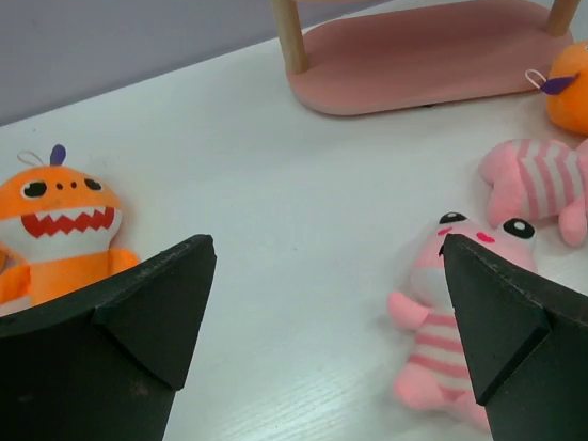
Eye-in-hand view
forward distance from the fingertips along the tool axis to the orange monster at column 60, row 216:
168 mm
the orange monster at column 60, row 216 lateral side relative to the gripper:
left
